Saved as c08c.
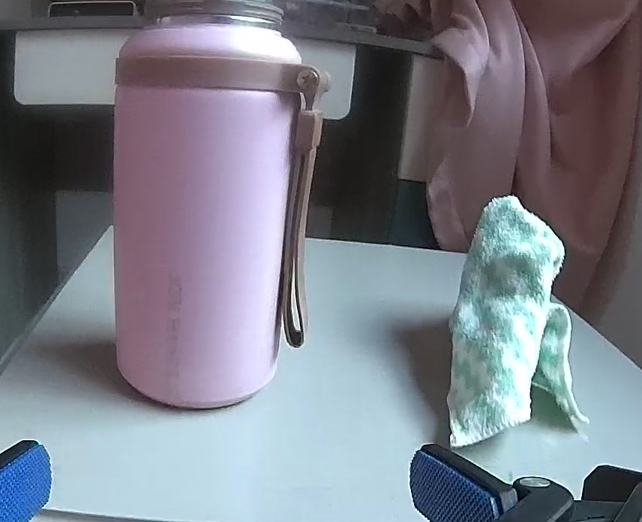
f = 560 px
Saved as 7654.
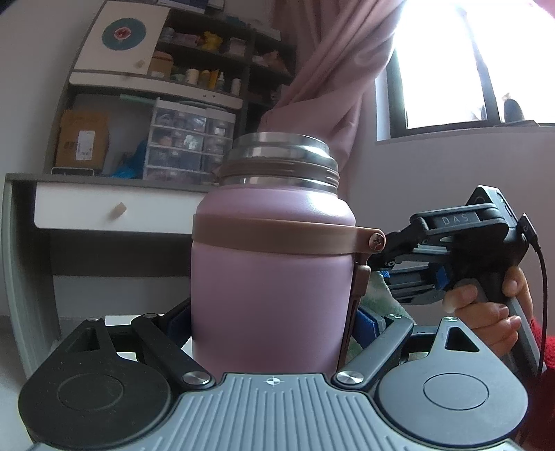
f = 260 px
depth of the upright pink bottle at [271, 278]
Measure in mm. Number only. 80
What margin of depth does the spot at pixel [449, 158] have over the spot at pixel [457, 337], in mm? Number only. 595
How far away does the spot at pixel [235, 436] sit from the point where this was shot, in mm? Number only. 39
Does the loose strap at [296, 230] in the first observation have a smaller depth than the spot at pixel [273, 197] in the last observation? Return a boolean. False
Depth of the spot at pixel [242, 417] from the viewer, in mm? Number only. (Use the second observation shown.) 46
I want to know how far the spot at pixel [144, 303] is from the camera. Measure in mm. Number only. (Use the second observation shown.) 1198
